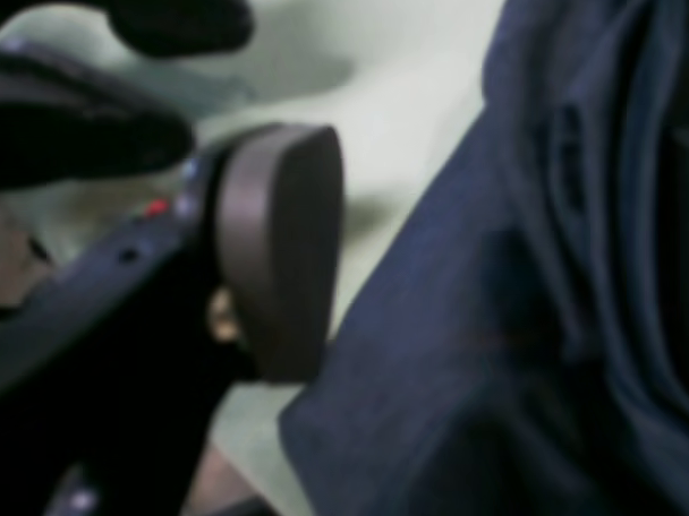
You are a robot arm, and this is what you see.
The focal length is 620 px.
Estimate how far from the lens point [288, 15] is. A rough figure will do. I'd say 0.23 meters.
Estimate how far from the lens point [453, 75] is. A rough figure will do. I'd say 0.19 meters.
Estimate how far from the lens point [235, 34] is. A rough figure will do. I'd say 0.22 meters.
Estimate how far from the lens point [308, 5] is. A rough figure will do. I'd say 0.22 meters.
